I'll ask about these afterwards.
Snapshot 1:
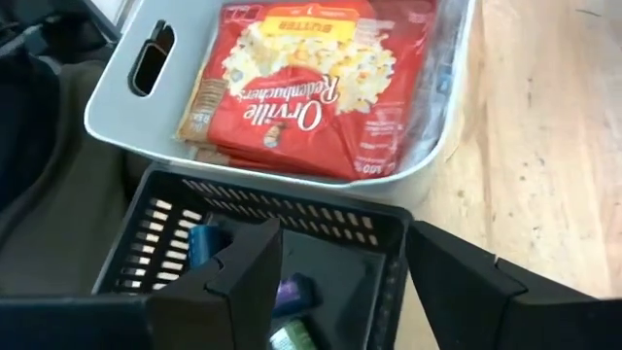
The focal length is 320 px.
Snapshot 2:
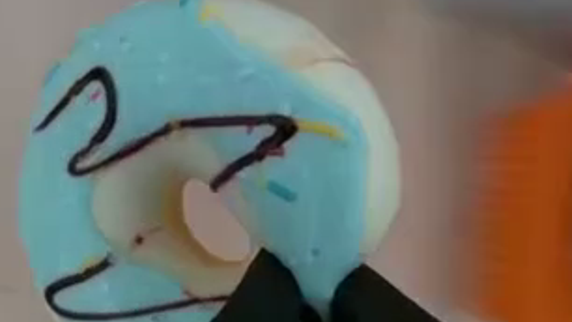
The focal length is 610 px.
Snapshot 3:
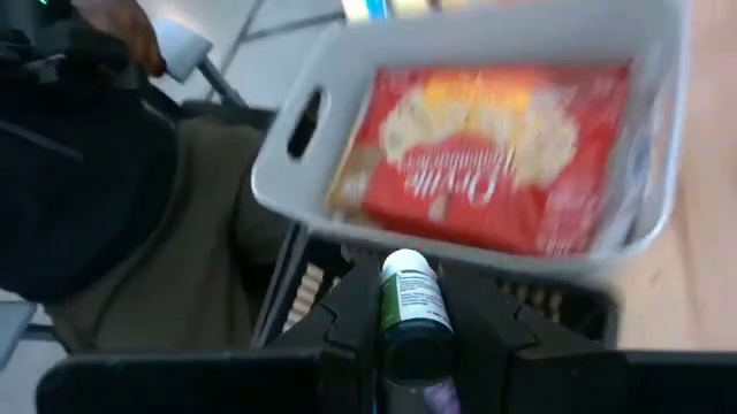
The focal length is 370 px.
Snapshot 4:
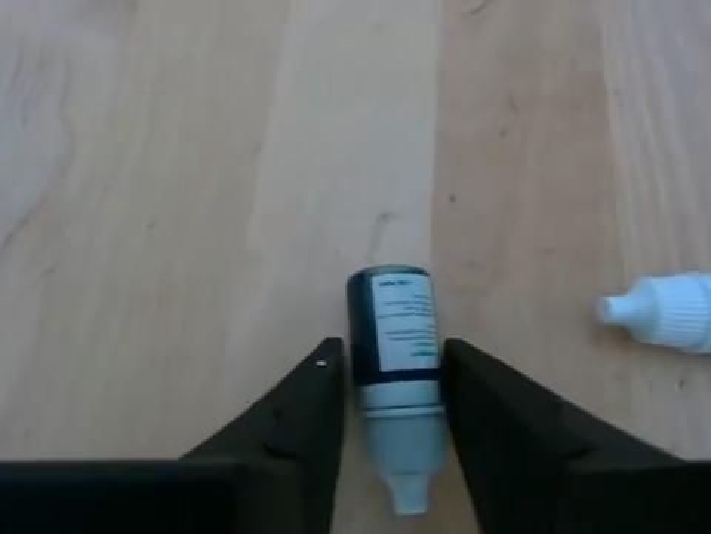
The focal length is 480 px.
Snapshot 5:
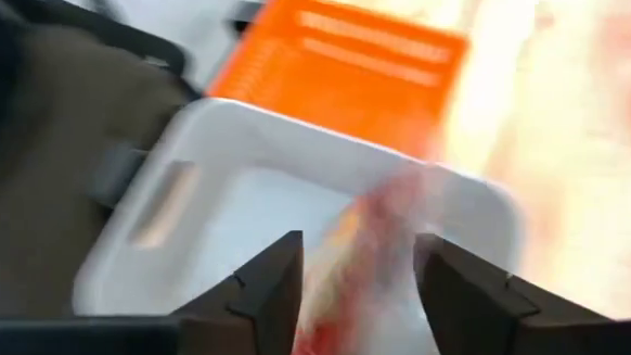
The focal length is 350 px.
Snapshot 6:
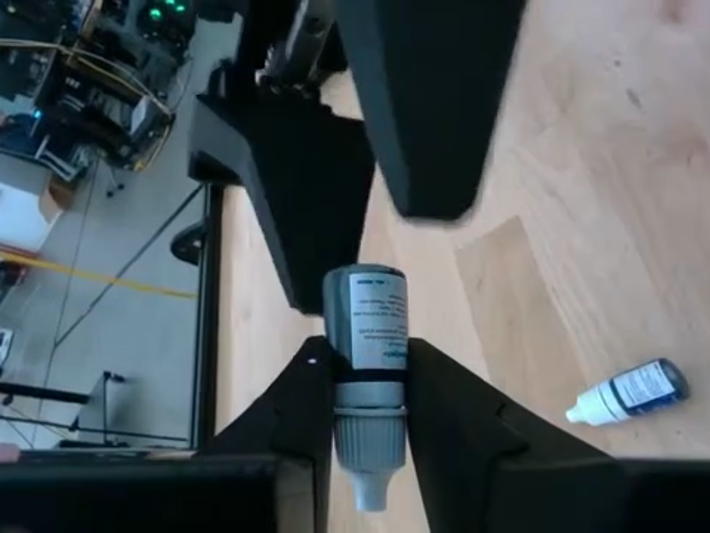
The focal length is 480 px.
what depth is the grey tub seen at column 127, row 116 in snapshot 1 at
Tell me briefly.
Estimated at 19.7 cm.

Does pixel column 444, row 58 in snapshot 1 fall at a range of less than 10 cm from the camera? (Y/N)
N

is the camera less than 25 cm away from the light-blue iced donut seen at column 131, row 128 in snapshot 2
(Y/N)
Y

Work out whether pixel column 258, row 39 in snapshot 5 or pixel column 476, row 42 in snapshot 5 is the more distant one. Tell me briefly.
Pixel column 476, row 42 in snapshot 5 is the more distant one.

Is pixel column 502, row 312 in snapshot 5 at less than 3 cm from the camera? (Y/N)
N

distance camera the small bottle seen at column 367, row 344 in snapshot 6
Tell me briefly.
The small bottle seen at column 367, row 344 in snapshot 6 sits about 9.4 cm away.

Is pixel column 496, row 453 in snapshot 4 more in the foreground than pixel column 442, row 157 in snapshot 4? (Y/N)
Y

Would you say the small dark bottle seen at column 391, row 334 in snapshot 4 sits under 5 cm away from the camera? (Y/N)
N

